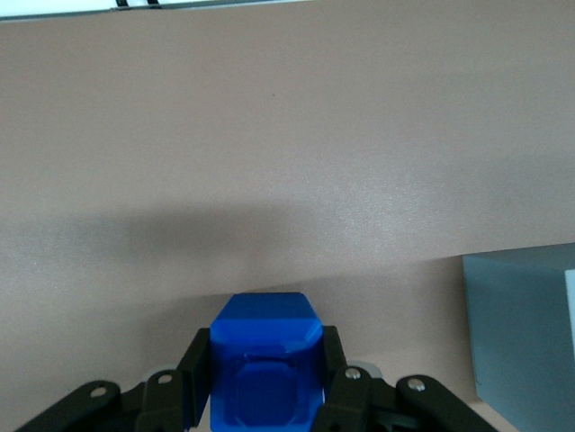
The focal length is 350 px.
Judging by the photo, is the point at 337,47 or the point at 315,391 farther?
the point at 337,47

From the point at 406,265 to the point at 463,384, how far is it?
0.08 m

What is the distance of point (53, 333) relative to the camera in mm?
207

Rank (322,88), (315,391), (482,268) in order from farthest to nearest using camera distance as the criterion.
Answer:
(322,88) > (482,268) > (315,391)

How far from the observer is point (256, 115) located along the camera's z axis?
8.50 inches

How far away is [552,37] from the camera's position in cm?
22.4

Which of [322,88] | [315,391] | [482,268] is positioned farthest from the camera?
[322,88]

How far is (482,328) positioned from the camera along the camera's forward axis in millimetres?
200

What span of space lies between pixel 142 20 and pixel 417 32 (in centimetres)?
17.5

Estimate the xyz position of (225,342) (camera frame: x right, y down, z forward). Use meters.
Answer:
(-0.025, 0.050, 0.137)

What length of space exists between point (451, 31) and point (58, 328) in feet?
1.01

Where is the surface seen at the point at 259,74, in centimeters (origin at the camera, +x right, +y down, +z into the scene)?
(-1.7, -8.9, 21.7)

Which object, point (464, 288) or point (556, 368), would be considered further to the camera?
point (464, 288)

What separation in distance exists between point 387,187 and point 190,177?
0.401 ft

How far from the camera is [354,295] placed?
21.3 centimetres

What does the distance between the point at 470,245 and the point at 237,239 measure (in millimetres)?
147

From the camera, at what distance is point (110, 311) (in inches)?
8.20

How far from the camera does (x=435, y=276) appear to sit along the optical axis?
0.21 meters

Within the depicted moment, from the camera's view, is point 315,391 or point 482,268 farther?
point 482,268

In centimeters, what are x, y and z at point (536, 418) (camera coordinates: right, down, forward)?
(11.8, 9.6, 16.2)

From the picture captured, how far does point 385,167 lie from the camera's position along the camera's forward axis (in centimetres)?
21.7

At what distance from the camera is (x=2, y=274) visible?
20.7 centimetres

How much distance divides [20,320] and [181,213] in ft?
0.37
